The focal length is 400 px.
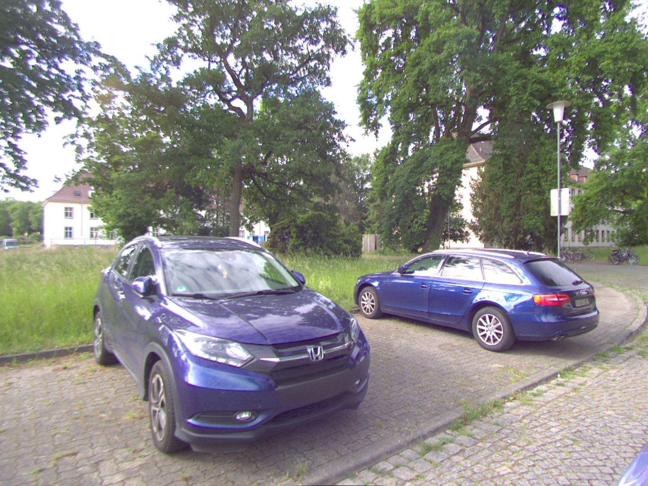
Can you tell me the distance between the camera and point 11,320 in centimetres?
600

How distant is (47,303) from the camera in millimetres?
6332

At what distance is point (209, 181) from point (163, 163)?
6280mm

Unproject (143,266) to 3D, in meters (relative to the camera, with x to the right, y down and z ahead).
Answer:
(-2.25, 0.29, 5.16)

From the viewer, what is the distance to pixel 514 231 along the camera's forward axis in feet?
125

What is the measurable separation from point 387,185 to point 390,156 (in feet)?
6.88

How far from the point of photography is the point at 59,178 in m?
43.6

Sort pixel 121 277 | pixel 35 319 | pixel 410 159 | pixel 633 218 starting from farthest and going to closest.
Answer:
pixel 633 218, pixel 410 159, pixel 35 319, pixel 121 277

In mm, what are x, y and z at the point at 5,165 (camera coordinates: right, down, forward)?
(-17634, -4153, 23082)

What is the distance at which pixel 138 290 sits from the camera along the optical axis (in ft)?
11.9

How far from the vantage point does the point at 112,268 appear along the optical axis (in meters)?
5.20

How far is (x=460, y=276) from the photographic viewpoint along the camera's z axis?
6.83 m

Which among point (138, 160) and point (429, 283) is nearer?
point (429, 283)

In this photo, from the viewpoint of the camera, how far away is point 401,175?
81.9 feet

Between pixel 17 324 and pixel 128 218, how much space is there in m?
38.8

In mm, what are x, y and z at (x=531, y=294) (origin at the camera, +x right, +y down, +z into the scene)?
(2871, 680, 5448)

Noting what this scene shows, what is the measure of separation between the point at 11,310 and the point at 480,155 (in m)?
54.7

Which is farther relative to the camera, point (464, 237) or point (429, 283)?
point (464, 237)

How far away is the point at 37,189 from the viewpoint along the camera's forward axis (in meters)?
24.3

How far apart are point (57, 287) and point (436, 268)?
6603 millimetres

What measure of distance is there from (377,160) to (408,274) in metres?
25.6

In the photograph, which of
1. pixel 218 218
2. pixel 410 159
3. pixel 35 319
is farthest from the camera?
pixel 218 218

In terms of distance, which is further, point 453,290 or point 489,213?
point 489,213
